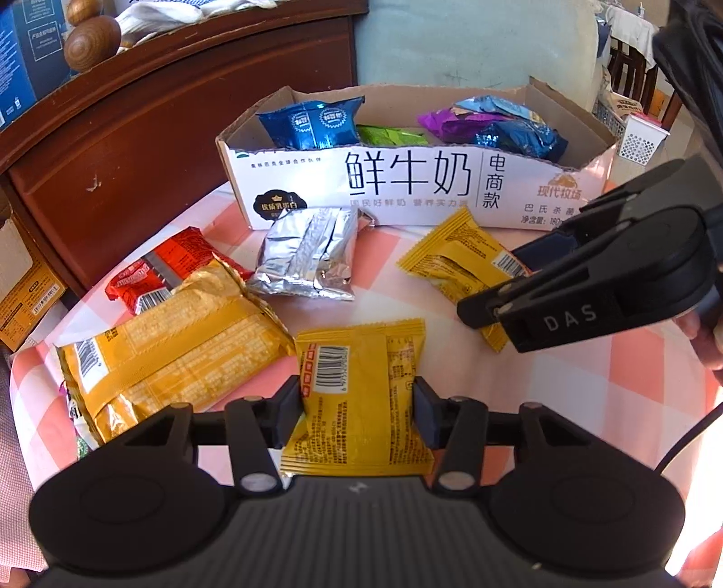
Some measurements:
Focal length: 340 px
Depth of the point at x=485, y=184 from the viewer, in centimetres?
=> It's roughly 20.4 cm from the lens.
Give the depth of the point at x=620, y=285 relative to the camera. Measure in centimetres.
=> Its depth is about 7.4 cm.
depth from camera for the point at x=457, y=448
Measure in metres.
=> I'd say 0.071 m.
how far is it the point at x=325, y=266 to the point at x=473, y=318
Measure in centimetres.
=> About 8.5 cm apart.
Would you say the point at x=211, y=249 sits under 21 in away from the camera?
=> yes
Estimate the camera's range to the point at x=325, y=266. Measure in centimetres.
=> Estimated at 18.3 cm.
